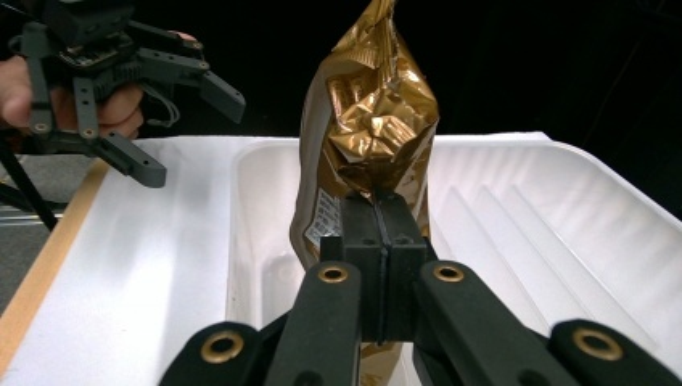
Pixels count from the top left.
Q: distance camera the crinkled gold snack bag located at column 370, row 131
[mm]
A: 98
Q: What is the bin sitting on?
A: The bin is on a white table with a wooden edge.
Q: Measure the straight-line distance from the crinkled gold snack bag located at column 370, row 131 to the surface at column 269, row 180. [mm]
A: 127
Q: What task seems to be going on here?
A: Picking up or placing a shiny bag at a bin.
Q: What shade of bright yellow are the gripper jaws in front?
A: They're black, not yellow.
